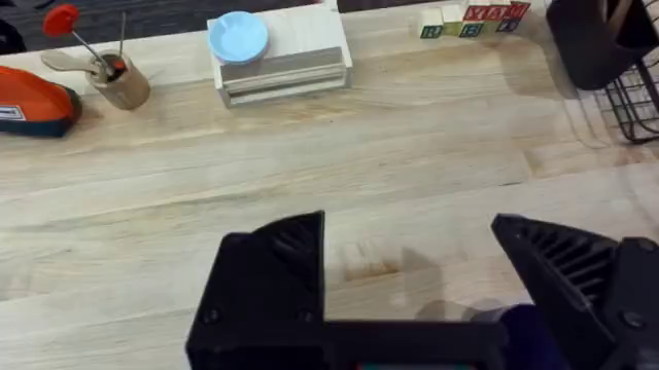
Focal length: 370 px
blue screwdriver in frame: No
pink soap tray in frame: No
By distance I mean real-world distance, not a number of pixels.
Distance (pixel (527, 114), pixel (528, 211)): 14.6 centimetres
pale blue lid (x, y): (237, 38)
pixel (434, 267) distance from viewpoint: 47.9 centimetres
the white stacked box camera depth: 51.4 centimetres
